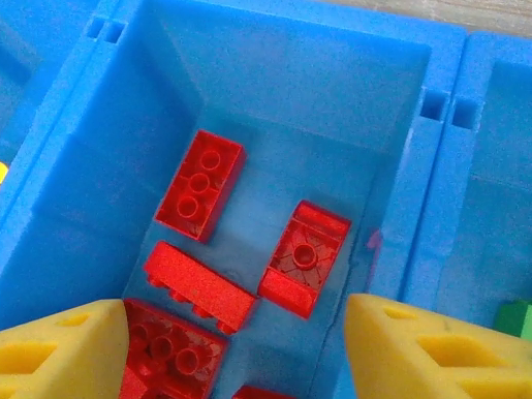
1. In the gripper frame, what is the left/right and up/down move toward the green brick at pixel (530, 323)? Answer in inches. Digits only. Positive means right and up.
[5.5, -3.0]
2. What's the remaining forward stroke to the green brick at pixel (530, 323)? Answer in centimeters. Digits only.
6.9
